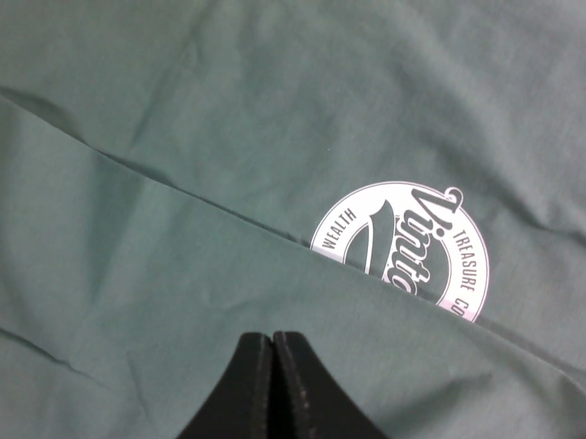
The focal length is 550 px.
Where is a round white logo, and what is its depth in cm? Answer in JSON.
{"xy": [398, 230], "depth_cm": 26.1}
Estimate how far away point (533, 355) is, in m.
0.247
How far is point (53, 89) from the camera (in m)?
0.296
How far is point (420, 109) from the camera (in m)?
0.265
